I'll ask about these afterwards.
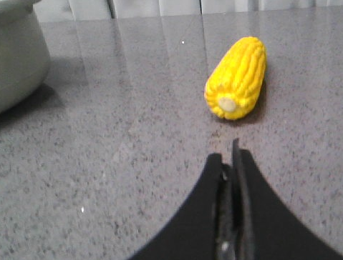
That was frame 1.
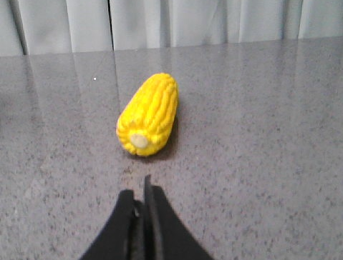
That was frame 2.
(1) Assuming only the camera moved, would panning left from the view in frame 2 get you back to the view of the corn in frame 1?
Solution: yes
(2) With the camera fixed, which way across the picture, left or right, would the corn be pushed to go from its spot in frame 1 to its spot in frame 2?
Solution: left
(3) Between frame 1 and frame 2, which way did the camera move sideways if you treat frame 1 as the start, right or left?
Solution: right
